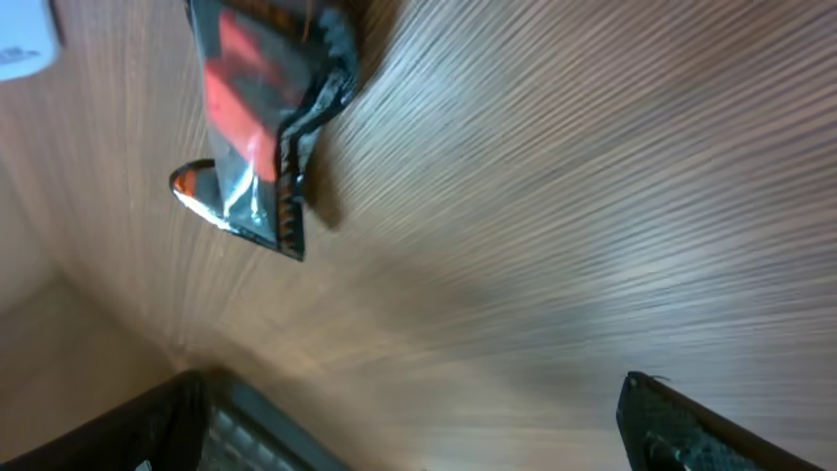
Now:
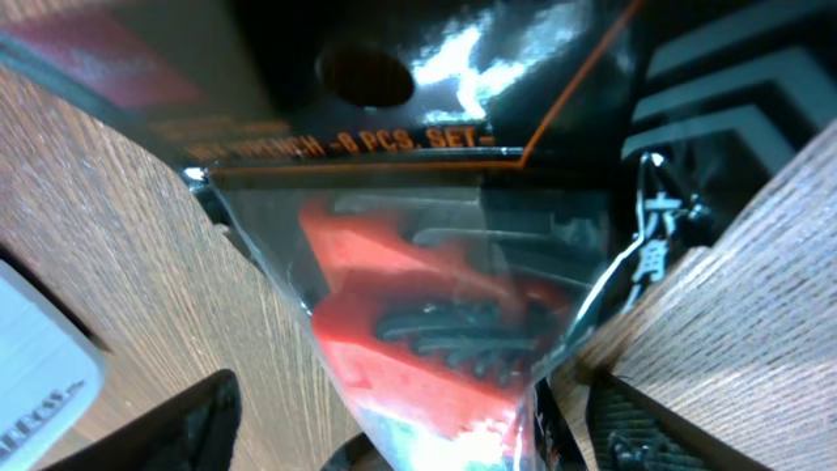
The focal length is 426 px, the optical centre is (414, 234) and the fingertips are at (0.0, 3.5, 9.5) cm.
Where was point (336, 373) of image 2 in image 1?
[207, 97]
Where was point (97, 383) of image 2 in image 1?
[47, 61]
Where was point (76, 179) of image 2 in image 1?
out of view
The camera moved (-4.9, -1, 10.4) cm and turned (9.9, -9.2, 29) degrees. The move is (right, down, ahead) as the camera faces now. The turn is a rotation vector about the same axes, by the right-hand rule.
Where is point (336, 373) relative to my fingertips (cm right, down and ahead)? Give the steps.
Match in image 1: (207, 97)
Lens distortion: small
Corrected for the turn = (207, 97) rotated by (-9.9, 9.2, -29) degrees = (268, 268)
Disparity in y = 268 - 373 = -105 px
Pixels from centre = 268 - 234 = 34 px
Depth = (focal length * move down - pixels from centre * move ahead) / disparity = (426 * (-1) - 34 * 10.4) / (-105) = (-426 - 353.6) / (-105) = -779.6 / (-105) = 7.4 cm
Right of the camera = (x - centre x) * depth / focal length = (336 - 414) * 7.4 / 426 = -1.4 cm
Down from the camera = (y - centre y) * depth / focal length = (373 - 234) * 7.4 / 426 = 2.4 cm
From the fingertips = (right, down, depth) - fingertips = (-1.4, 2.4, 7.4) - (0.0, 3.5, 9.5) = (-1.4, -1.1, -2.1) cm
If I closed now, would that point be between the fingertips? maybe
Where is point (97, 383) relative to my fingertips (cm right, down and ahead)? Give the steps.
Match in image 1: (47, 61)
Lens distortion: small
Corrected for the turn = (47, 61) rotated by (-9.9, 9.2, -29) degrees = (141, 308)
Disparity in y = 308 - 383 = -75 px
Pixels from centre = 308 - 234 = 74 px
Depth = (focal length * move down - pixels from centre * move ahead) / disparity = (426 * (-1) - 74 * 10.4) / (-75) = (-426 - 769.6) / (-75) = -1195.6 / (-75) = 15.9 cm
Right of the camera ≈ -12.0 cm
Down from the camera ≈ 5.7 cm
From the fingertips = (right, down, depth) - fingertips = (-12.0, 5.7, 15.9) - (0.0, 3.5, 9.5) = (-12.0, 2.2, 6.4) cm
If I closed now, would that point be between the fingertips? no
